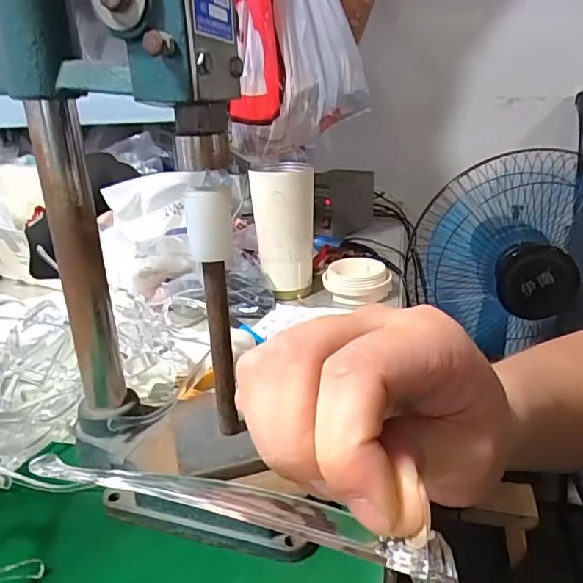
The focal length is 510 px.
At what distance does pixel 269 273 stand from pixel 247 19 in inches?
12.02

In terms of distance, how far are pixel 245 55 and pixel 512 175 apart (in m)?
0.402

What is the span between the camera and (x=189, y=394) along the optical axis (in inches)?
17.69

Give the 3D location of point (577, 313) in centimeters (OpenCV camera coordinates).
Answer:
(38.7, 2.9, 69.3)

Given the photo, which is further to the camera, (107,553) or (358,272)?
(358,272)

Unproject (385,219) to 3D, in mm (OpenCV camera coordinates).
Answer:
(187, -143, 1013)

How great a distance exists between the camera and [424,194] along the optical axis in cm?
126.5

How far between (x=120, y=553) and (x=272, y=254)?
0.397 m

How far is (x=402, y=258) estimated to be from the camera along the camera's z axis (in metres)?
0.822

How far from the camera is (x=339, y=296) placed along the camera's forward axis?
2.091 feet

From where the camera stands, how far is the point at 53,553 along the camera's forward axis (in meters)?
0.310

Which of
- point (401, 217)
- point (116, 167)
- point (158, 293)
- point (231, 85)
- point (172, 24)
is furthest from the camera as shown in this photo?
point (401, 217)

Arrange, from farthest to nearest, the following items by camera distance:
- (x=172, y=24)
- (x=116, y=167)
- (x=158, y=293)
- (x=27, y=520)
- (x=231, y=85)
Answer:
(x=116, y=167) > (x=158, y=293) > (x=27, y=520) > (x=231, y=85) > (x=172, y=24)

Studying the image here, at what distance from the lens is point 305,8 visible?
2.052 ft

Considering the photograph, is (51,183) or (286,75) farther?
(286,75)

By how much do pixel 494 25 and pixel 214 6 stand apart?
1047 mm

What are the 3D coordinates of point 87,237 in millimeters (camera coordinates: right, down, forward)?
(-129, -34, 325)

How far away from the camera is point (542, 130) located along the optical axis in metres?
1.123

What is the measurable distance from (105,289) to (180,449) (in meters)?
0.120

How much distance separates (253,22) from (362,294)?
352 millimetres

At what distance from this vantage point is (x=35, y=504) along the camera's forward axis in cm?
35.2

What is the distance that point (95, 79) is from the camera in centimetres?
27.9
